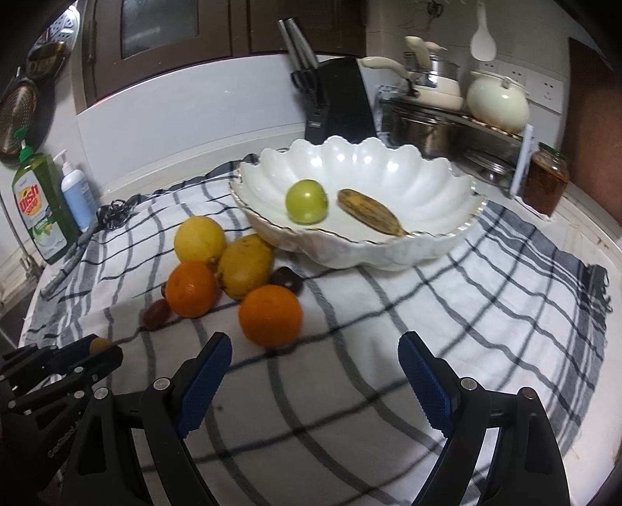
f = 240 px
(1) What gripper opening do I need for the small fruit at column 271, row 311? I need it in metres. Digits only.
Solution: 0.044
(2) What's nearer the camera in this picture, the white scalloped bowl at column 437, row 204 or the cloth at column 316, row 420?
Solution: cloth
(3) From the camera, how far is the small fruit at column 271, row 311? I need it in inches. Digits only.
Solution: 6.1
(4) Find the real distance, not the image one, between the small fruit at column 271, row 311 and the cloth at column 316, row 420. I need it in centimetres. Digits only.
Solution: 7.8
